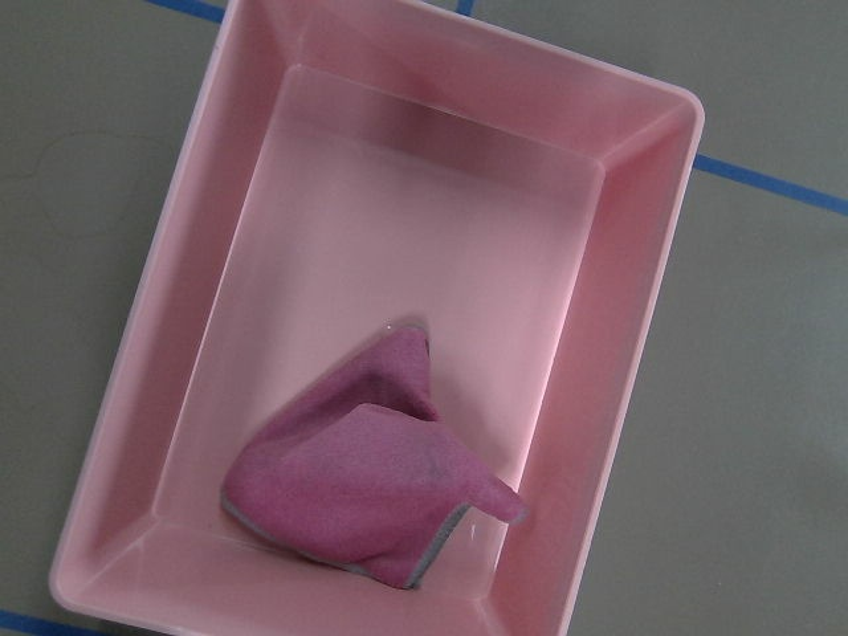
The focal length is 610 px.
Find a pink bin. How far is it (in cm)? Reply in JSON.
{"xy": [395, 159], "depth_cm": 40.2}
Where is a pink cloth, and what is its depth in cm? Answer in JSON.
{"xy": [354, 480], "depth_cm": 34.1}
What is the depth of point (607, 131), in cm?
37.3
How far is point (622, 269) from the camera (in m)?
0.35
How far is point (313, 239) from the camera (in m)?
0.40
